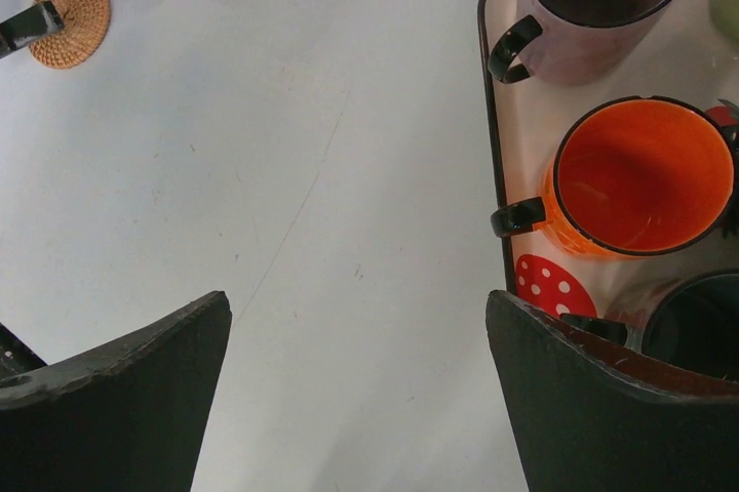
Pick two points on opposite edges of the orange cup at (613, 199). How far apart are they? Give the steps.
True span: about 8.6 cm
Edge pixels: (613, 100), (613, 258)
Span in the image = 258 - 100 = 158 px
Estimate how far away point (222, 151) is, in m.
0.388
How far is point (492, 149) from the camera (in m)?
0.324
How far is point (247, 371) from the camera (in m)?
0.363
